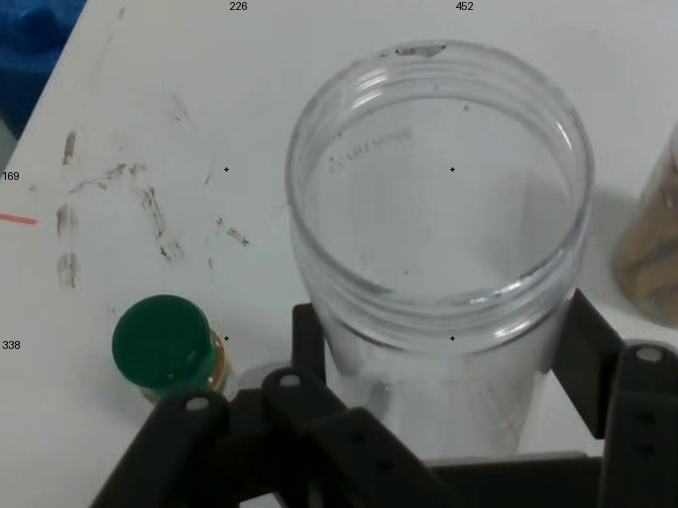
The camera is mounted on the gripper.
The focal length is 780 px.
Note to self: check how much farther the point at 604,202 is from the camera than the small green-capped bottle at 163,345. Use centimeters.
12.9 cm

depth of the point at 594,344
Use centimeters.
16.6 cm

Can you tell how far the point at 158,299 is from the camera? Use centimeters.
29.5 cm

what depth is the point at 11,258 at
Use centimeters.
42.5 cm

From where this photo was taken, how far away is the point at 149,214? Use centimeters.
43.2 cm

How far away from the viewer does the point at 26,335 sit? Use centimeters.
40.4 cm

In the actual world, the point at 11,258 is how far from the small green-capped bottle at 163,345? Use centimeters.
18.3 cm

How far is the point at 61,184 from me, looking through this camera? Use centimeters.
44.5 cm

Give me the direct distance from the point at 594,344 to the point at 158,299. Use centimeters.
17.7 cm

